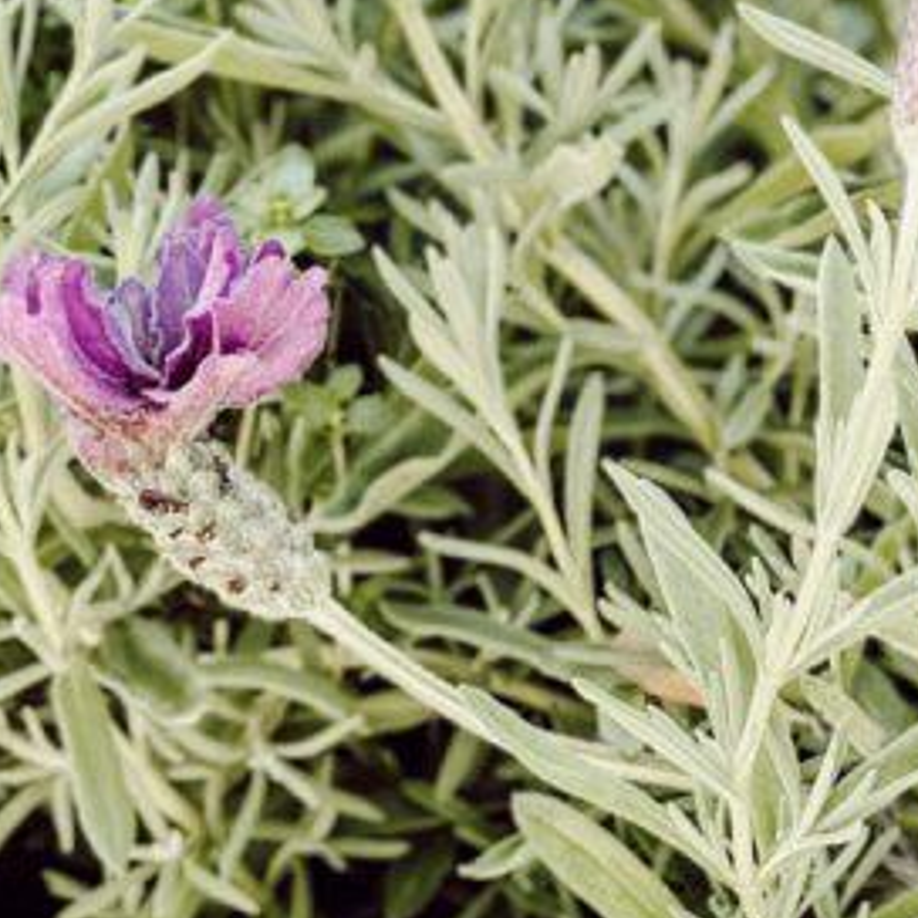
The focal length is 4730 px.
Camera-to-point 268,720 range? No need to be exact. Write numbers in words. Answer: Twenty-one inches
Camera-to-point 281,1 range? No need to be exact. Write numbers in words. Answer: Twenty-two inches
Camera-to-purple lavender flower @ 160,339 range? No need to be exact. Write numbers in words. Answer: Eighteen inches
